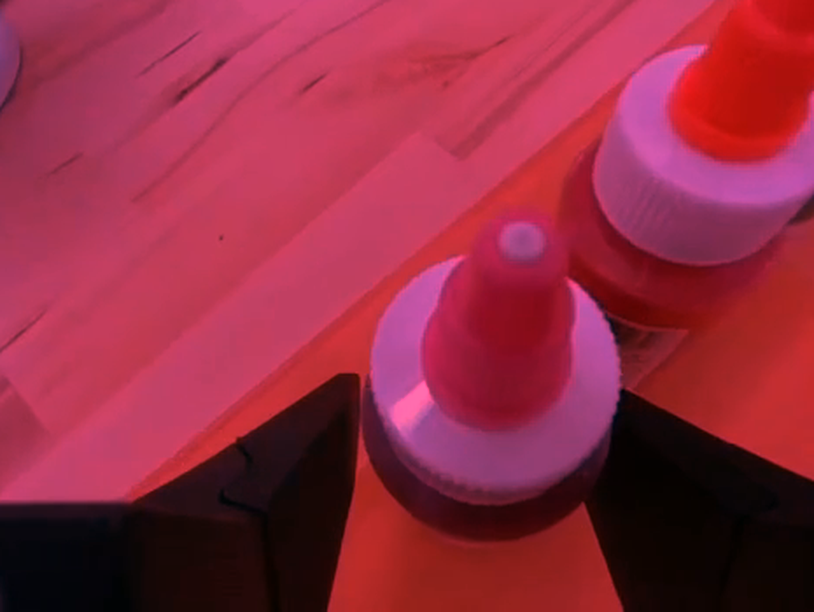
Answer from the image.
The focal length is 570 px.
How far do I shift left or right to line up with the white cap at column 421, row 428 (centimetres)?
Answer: Approximately 1 centimetre left.
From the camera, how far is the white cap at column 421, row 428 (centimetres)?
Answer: It's roughly 7 centimetres from the lens.
